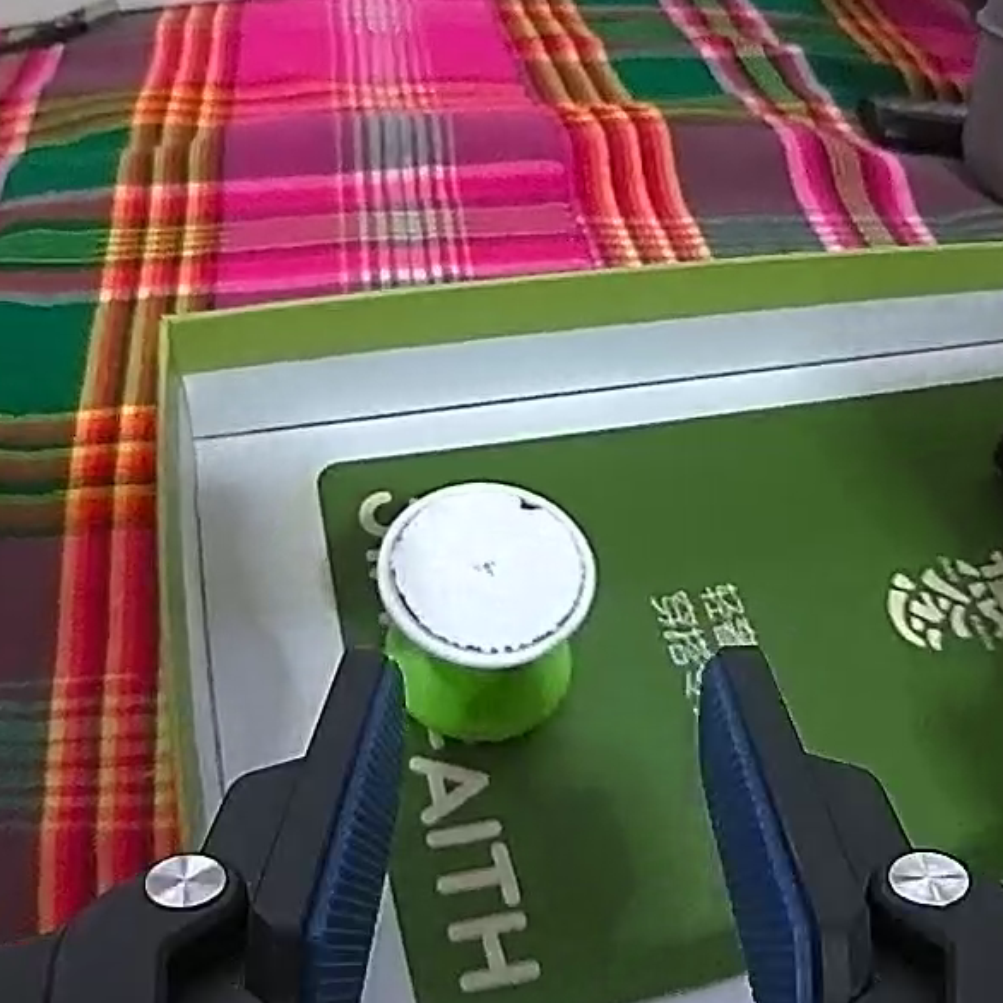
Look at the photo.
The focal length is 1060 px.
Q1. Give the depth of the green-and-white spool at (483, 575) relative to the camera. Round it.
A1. roughly 6 in

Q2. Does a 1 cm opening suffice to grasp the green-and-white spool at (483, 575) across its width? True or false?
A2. false

